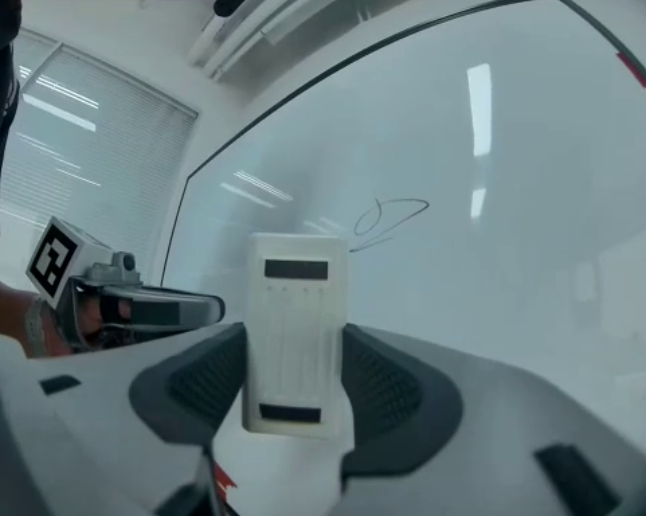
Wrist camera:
Determine the additional camera distance of the spot at (257, 132) over the spot at (250, 340).
326 millimetres

Quick one: depth of the spot at (222, 257)?
400 millimetres

What is the direct line distance between the spot at (176, 55) and the spot at (257, 132)?
1431 millimetres

Determine the distance from the spot at (147, 124) to the spot at (231, 101).
701 millimetres

